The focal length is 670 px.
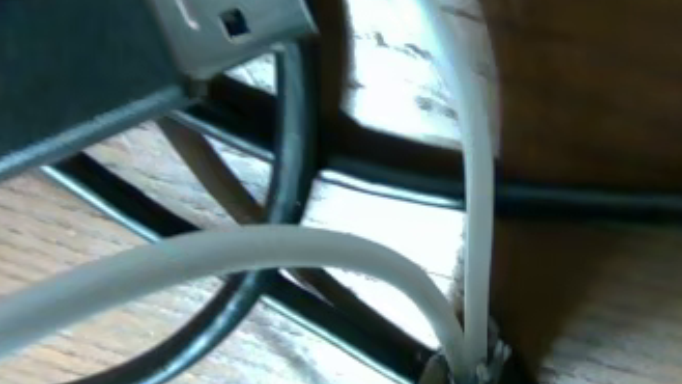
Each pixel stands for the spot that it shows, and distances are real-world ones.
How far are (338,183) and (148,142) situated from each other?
0.03 metres

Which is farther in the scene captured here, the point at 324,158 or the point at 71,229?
the point at 71,229

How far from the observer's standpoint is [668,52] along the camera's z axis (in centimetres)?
6.1

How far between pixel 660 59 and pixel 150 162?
0.06 metres

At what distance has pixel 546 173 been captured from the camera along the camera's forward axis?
0.241ft

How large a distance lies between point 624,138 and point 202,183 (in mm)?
54

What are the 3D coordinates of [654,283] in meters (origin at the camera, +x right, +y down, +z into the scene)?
(0.038, 0.011, 0.077)

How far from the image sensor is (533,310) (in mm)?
85

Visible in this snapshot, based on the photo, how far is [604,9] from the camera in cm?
6.1

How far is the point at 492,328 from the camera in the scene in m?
0.09

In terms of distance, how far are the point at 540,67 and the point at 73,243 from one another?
7.5cm

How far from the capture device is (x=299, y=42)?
6.9 centimetres

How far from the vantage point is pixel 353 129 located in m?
0.08

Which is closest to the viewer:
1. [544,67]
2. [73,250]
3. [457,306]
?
[544,67]

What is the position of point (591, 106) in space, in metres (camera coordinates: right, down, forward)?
(0.026, -0.009, 0.067)

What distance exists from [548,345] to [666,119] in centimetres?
3.7

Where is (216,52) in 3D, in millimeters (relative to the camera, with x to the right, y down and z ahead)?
(-11, -13, 66)

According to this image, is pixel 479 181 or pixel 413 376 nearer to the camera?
pixel 479 181

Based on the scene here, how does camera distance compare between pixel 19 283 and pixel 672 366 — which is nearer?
pixel 672 366

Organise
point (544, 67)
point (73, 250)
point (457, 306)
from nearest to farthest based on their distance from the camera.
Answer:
1. point (544, 67)
2. point (457, 306)
3. point (73, 250)

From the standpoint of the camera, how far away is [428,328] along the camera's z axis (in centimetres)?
9.4

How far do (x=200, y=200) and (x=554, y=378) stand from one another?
0.05 metres

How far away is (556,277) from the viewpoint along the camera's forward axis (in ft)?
0.27
